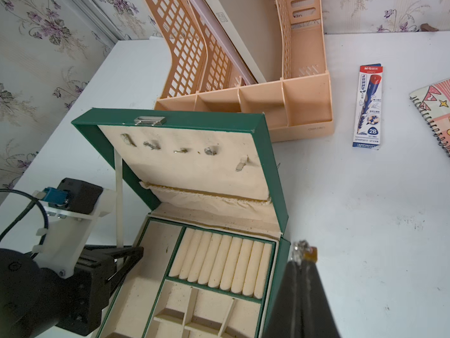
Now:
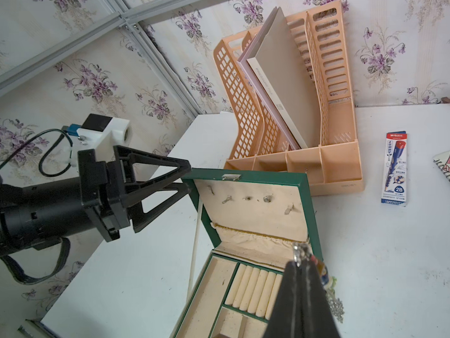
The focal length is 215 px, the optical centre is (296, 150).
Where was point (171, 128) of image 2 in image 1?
[79, 58]
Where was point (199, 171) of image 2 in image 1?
[102, 113]
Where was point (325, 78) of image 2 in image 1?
out of view
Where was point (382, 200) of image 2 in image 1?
[354, 144]
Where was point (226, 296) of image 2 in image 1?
[170, 266]
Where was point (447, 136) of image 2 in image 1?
[425, 69]
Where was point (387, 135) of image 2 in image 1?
[361, 68]
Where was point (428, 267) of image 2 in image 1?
[400, 213]
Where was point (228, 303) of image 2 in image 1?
[172, 274]
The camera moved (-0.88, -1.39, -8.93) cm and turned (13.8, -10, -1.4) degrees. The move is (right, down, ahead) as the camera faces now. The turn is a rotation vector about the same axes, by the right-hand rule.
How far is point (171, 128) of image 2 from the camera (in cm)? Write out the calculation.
Same point in image 1: (79, 58)
Lens distortion: small, but non-square pixels can throw off triangulation
Depth by eye ≈ 87.0 cm
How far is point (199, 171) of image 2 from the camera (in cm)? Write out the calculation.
Same point in image 1: (102, 113)
Lens distortion: small
Without the rotation = (102, 113) rotated by (-13.8, 10, 1.4) degrees = (163, 163)
Disparity in x = 163 - 199 = -36 px
Pixels from centre = 163 - 296 = -133 px
Depth = (focal length × move right - pixels from centre × move ahead) / disparity = (215 × (-0.88) - (-133) × (-8.93)) / (-36) = (-189.2 - 1187.69) / (-36) = -1376.89 / (-36) = 38.2 cm
